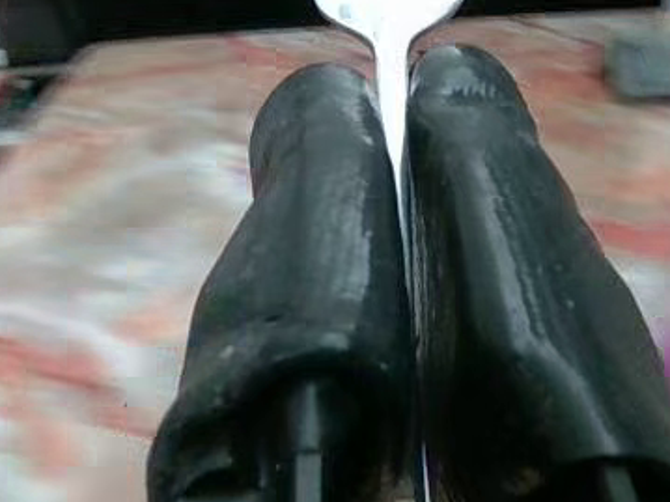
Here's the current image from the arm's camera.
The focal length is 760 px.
The point at (96, 103) sits deeper in the scene than the point at (96, 327), by 350 mm.
The z-distance from the camera to the point at (665, 256) is 436 mm.
Measured in 3D, the distance from the point at (252, 366) to the point at (125, 443) is 277 mm.
Comparing the point at (252, 366) and the point at (125, 443), the smaller distance from the camera belongs to the point at (252, 366).
Of the point at (448, 58) and the point at (178, 280), the one in front from the camera's view is the point at (448, 58).
Between the point at (178, 280) and the point at (96, 103), the distance is 383 mm.
